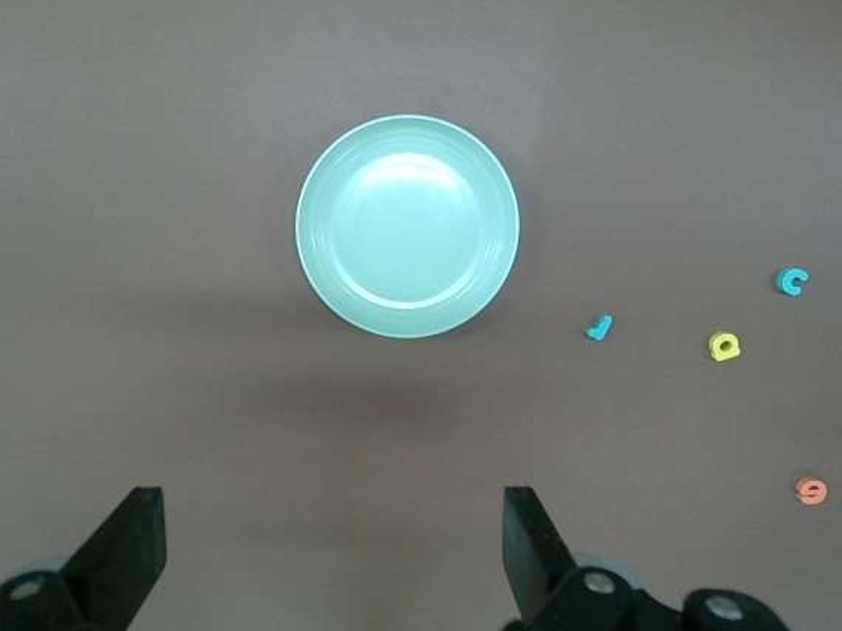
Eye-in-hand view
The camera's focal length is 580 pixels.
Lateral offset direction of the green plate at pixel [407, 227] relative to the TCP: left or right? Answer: right
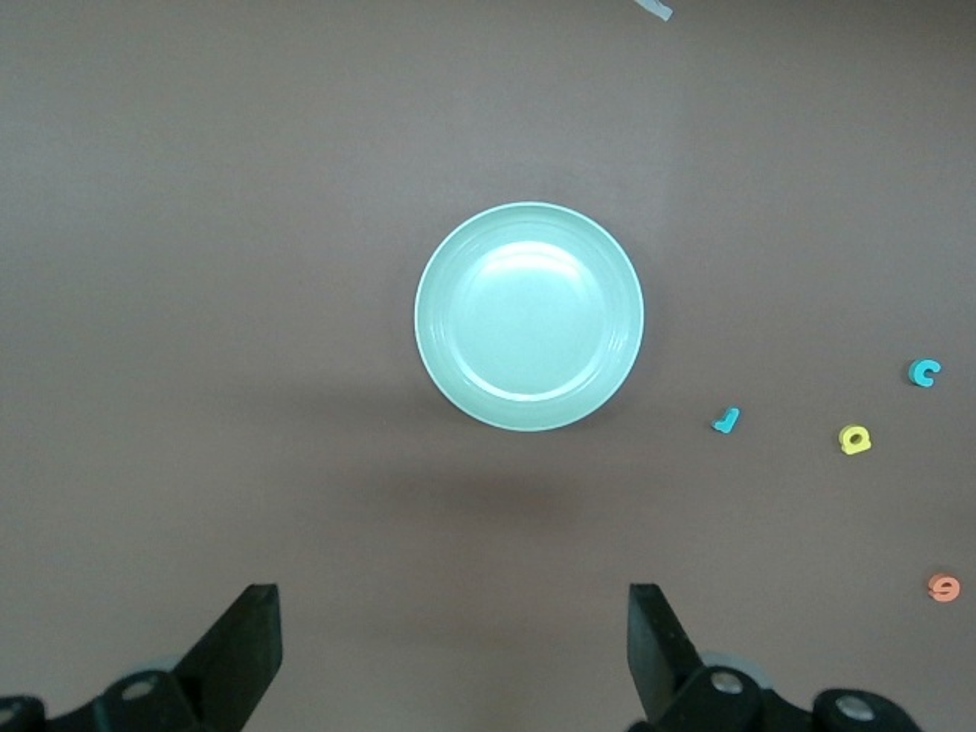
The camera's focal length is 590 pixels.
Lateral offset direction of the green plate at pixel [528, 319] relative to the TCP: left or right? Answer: right
